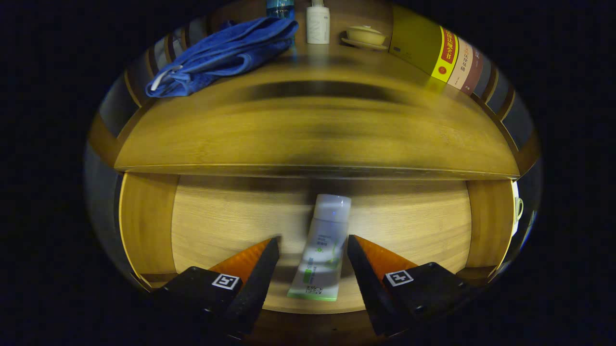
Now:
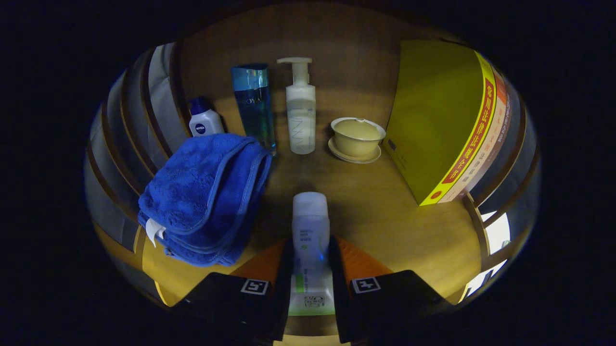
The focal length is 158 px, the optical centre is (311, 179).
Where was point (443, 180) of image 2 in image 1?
moved
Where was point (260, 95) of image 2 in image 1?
moved
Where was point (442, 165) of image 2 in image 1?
moved
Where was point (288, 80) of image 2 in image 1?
moved
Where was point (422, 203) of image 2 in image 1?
moved
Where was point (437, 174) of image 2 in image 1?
moved
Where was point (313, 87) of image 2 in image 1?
moved
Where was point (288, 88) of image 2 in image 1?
moved
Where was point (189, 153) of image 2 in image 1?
moved
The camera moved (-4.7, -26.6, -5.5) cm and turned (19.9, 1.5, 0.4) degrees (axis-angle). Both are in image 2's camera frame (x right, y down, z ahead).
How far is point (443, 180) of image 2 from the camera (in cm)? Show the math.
Match in image 1: it moved, so can't triangulate
Depth by eye ~ 13.7 cm
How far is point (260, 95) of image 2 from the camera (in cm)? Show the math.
Match in image 1: it moved, so can't triangulate
Depth by eye ~ 17.3 cm
